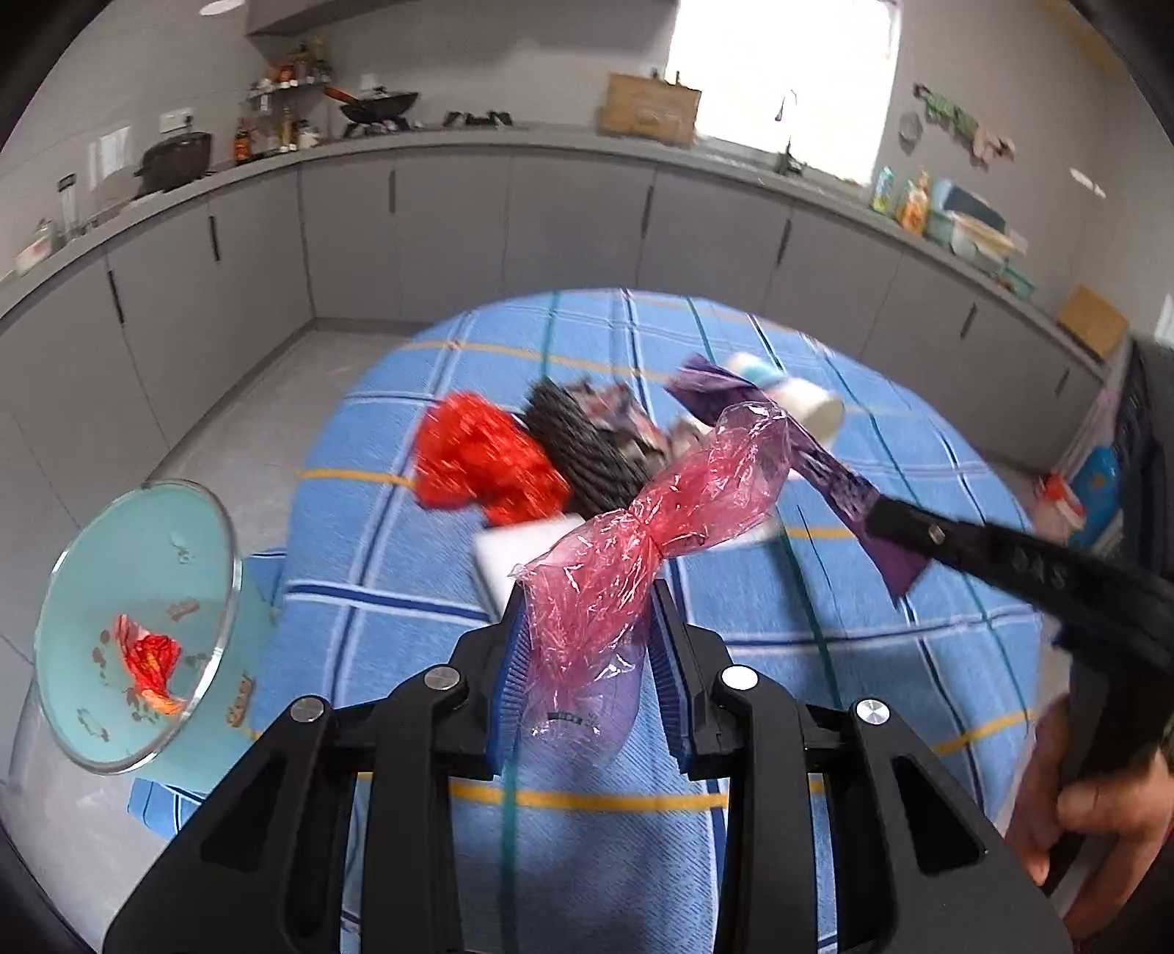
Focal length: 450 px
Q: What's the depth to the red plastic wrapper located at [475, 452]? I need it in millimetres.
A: The depth is 228 mm.
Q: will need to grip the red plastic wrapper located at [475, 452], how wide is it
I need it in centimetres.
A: About 5.2 cm across.
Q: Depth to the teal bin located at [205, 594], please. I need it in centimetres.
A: It's roughly 18.8 cm from the lens.
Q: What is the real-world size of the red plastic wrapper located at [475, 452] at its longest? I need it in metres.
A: I'd put the red plastic wrapper located at [475, 452] at 0.083 m.
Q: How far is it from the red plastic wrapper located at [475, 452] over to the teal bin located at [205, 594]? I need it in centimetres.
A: It comes to 18.8 cm.
